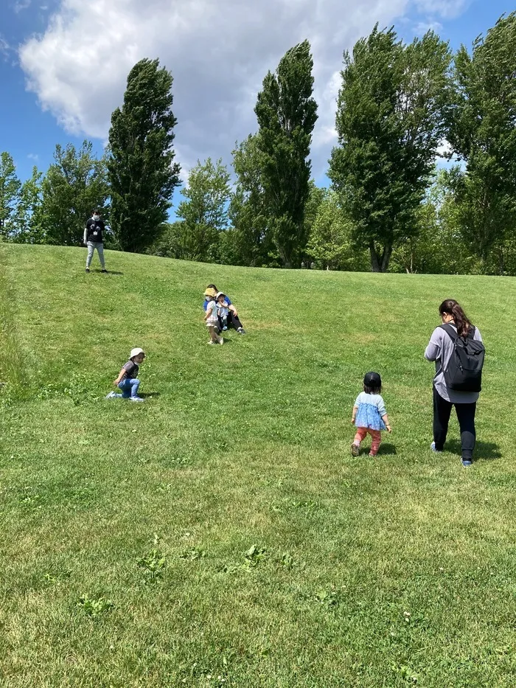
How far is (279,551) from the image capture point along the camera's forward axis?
15.9 feet

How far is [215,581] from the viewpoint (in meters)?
4.32

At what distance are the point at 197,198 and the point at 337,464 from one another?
53.0 m

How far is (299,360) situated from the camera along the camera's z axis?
15.1m

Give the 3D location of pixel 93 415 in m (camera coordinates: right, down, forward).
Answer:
(-3.83, 1.66, 9.91)

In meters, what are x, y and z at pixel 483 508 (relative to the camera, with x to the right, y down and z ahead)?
(3.07, 2.24, 5.82)

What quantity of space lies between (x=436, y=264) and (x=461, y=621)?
221 feet

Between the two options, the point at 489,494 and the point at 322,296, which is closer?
the point at 489,494

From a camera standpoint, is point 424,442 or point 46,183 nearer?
point 424,442

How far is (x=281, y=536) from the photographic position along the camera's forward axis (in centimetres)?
512

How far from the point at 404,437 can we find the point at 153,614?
647 centimetres

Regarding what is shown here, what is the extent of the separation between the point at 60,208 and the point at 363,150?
129 feet

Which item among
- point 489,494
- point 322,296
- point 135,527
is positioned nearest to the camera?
point 135,527

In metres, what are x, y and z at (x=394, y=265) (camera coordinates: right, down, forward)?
(20.96, -12.04, 65.75)

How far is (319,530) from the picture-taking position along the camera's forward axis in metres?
5.29

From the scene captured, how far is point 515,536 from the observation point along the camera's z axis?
513 cm

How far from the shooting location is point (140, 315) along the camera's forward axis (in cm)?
1778

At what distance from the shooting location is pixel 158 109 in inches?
1745

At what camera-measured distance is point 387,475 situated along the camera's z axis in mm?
6992

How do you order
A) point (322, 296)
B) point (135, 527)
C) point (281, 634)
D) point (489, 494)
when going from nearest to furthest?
point (281, 634), point (135, 527), point (489, 494), point (322, 296)

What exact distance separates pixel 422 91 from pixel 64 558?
50599 mm

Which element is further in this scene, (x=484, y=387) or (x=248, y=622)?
(x=484, y=387)

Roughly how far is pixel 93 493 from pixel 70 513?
1.93 feet
